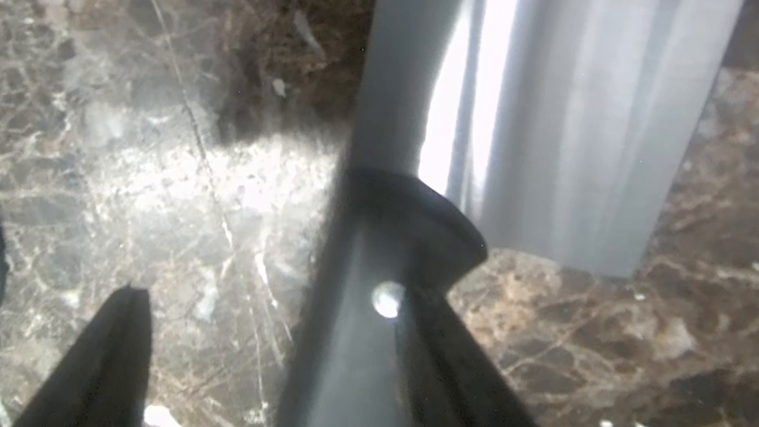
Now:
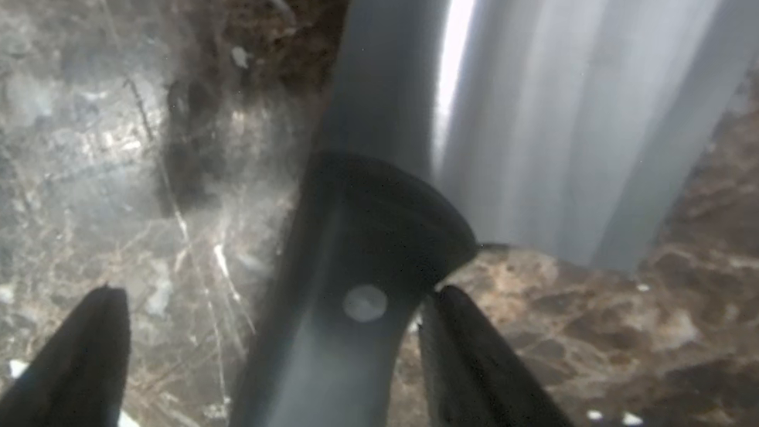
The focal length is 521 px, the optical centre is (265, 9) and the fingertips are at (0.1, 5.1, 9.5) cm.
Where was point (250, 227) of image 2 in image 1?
[286, 237]
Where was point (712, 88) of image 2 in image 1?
[678, 110]
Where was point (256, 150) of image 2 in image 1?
[292, 168]
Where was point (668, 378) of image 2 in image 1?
[672, 388]
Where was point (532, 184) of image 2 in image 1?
[532, 196]
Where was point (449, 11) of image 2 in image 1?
[453, 48]
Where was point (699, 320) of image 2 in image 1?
[695, 329]
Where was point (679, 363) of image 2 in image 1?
[681, 372]
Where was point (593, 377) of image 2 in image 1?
[602, 386]
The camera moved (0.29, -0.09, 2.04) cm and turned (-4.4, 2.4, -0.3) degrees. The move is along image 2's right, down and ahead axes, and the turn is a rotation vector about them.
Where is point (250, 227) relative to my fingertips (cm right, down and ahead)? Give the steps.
Same point in image 1: (286, 237)
Lens distortion: small
Corrected for the turn = (286, 237) rotated by (4.4, -2.4, 0.3) degrees = (263, 191)
Shift in y = 191 − 227 = -36 px
Pixels from centre = 191 − 9 = 182 px
Depth = (focal length × move down − pixels from centre × move ahead) / shift = (521 × (-0.09) − 182 × 2.04) / (-36) = (-46.89 − 371.28) / (-36) = -418.17 / (-36) = 11.6 cm
Right of the camera ≈ -0.4 cm
Down from the camera ≈ 4.5 cm
From the fingertips = (right, down, depth) − fingertips = (-0.4, 4.5, 11.6) − (0.1, 5.1, 9.5) = (-0.5, -0.6, 2.1) cm
Between the fingers? no
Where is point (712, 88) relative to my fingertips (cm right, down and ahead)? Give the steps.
Same point in image 1: (678, 110)
Lens distortion: small
Corrected for the turn = (678, 110) rotated by (4.4, -2.4, 0.3) degrees = (639, 69)
Shift in x = 639 − 712 = -73 px
Pixels from centre = 639 − 265 = 374 px
Depth = (focal length × move right − pixels from centre × move ahead) / shift = (521 × 0.29 − 374 × 2.04) / (-73) = (151.09 − 762.96) / (-73) = -611.87 / (-73) = 8.4 cm
Right of the camera = (x − centre x) × depth / focal length = (712 − 265) × 8.4 / 521 = 7.2 cm
Down from the camera = (y − centre y) × depth / focal length = (88 − 9) × 8.4 / 521 = 1.3 cm
From the fingertips = (right, down, depth) − fingertips = (7.2, 1.3, 8.4) − (0.1, 5.1, 9.5) = (7.1, -3.8, -1.1) cm
Between the fingers? no
